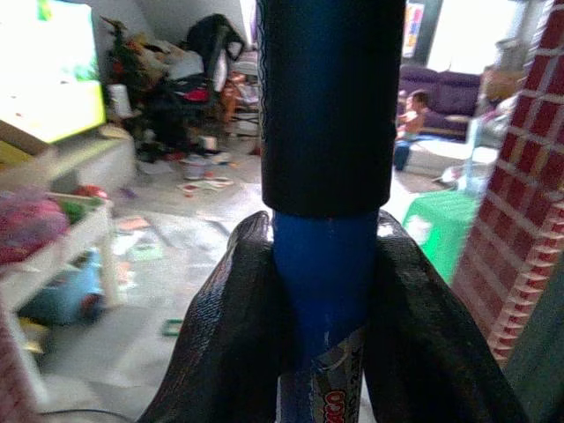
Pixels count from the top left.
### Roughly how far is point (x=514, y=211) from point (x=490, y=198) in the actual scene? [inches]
Estimated: 2.6 in.

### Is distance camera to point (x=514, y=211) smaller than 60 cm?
yes

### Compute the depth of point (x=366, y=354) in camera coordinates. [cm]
Its depth is about 7.4 cm.

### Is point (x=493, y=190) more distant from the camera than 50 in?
no

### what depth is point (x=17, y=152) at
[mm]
Maybe 1017 mm.

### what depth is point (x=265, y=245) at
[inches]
Approximately 2.8 in.

